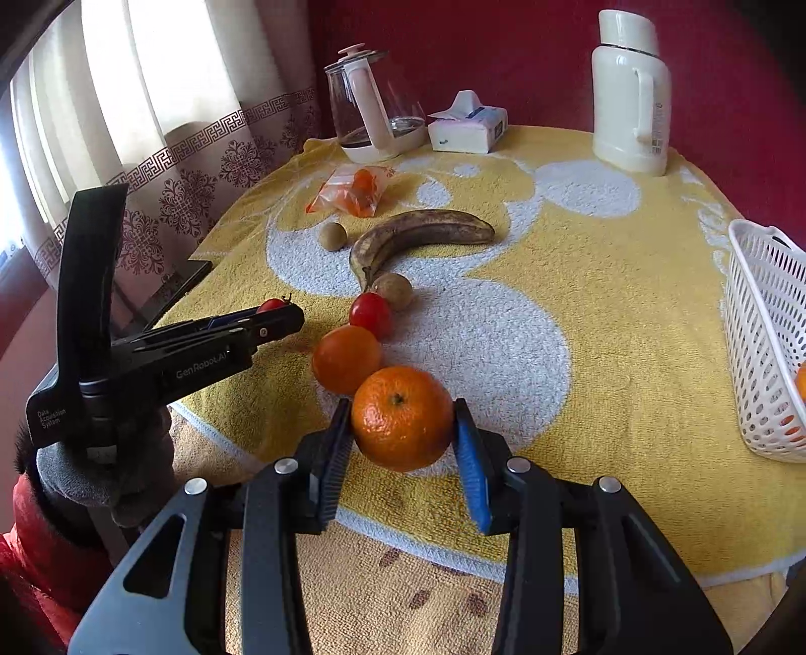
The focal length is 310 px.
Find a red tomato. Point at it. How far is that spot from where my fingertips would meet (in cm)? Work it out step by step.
Where the fingertips would meet: pixel (401, 416), depth ≈ 12.9 cm
Red tomato: pixel (371, 312), depth ≈ 18.7 cm
Ahead = object depth − fingertip depth = 18.7 − 12.9 = 5.8 cm
Right of the fingertips ≈ -1.8 cm
Down from the fingertips ≈ -4.7 cm
Straight-line distance = √(ahead² + right² + down²) = √(5.8² + (-1.8)² + (-4.7)²) = 7.7 cm
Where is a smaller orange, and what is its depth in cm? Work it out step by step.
Location: (401, 417)
Edges: (351, 418), (453, 418)
Size in the image = 453 − 351 = 102 px
Actual size ≈ 3.6 cm
Depth = focal length × actual size ÷ size in the image = 310 × 3.6 ÷ 102 = 10.9 cm
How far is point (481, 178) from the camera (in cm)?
30.9
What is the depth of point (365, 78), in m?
0.30
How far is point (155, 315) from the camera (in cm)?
27.6
